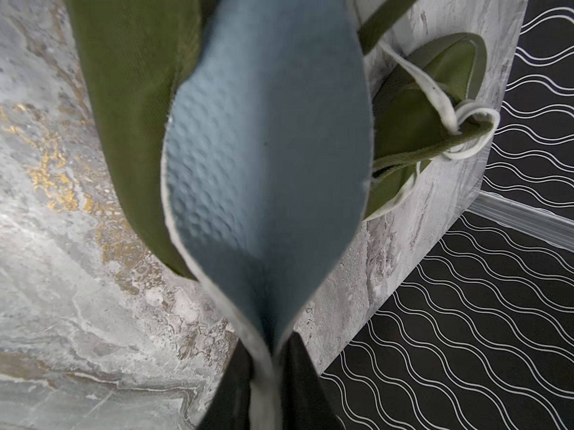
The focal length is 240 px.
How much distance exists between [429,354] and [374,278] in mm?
151

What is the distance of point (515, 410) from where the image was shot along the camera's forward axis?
14.34 inches

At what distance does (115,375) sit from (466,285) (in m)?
0.546

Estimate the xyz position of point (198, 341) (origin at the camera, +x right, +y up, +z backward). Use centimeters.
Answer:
(-8.3, -11.0, -22.1)

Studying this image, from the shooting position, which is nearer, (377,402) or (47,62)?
(47,62)

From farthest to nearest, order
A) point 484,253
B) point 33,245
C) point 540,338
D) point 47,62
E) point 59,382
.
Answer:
1. point 484,253
2. point 540,338
3. point 59,382
4. point 33,245
5. point 47,62

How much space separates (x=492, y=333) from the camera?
419 mm

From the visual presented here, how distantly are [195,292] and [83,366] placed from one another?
0.084 meters

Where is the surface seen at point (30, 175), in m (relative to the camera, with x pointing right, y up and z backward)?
(-0.121, 0.017, -0.105)

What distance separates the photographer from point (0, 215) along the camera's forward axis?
10.4cm

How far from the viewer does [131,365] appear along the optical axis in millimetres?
185

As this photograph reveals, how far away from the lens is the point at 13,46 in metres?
0.087

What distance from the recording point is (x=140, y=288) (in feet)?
0.535

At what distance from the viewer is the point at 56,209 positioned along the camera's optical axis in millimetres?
116

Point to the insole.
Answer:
(266,167)

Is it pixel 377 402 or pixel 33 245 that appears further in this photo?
pixel 377 402

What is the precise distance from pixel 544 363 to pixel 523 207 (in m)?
0.273

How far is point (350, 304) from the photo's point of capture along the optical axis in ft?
1.338
